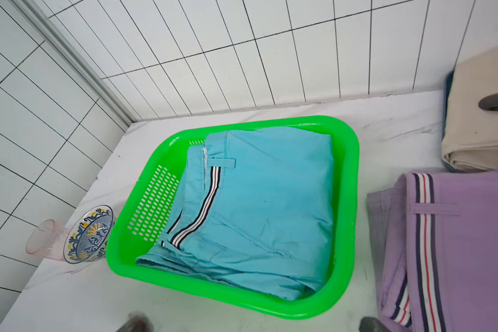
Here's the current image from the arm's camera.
### Say which is nearer to the lens: the basket @ 142,220 or the patterned plate.
A: the patterned plate
B: the basket
B: the basket

### Not the length, the width: how wide is the basket @ 142,220?
A: 265 millimeters
B: 92 millimeters
C: 156 millimeters
A: 265 millimeters

### camera to the cream cloth distance pls
A: 151 millimeters
B: 314 millimeters
B: 314 millimeters

